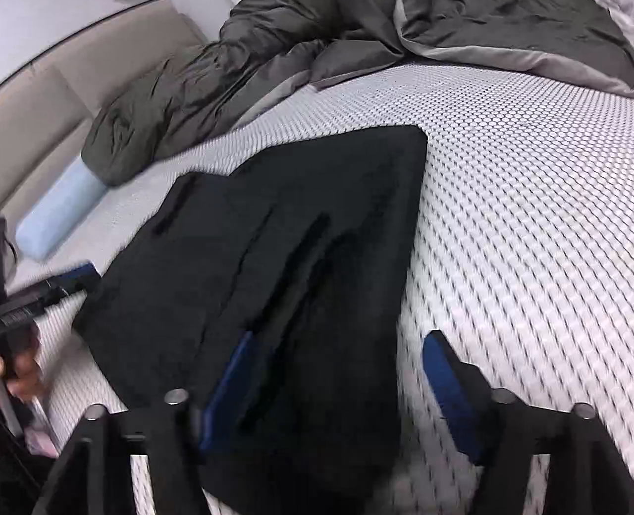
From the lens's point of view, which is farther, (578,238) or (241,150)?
(241,150)

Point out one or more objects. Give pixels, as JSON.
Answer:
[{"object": "pale blue pillow", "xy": [58, 211]}]

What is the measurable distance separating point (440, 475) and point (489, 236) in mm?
157

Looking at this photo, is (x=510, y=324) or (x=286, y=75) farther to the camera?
(x=286, y=75)

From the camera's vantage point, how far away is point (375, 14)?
0.478 metres

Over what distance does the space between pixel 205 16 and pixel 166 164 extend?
2.130 metres

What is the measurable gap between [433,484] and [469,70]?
570 millimetres

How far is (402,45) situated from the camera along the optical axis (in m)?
0.496

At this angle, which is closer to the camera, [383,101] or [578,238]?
[578,238]

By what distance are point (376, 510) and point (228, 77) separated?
0.754m

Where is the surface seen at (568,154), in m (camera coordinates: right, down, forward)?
(0.244, -0.102, 0.207)

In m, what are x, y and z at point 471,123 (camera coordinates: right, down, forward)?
(0.178, -0.159, 0.297)

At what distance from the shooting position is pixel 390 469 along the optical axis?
11.7 centimetres

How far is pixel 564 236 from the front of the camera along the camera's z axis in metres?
0.161

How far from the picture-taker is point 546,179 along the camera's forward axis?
7.87 inches

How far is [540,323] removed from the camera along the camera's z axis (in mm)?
135

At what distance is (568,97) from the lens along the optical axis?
0.262 metres

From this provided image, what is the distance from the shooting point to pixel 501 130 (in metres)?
0.268
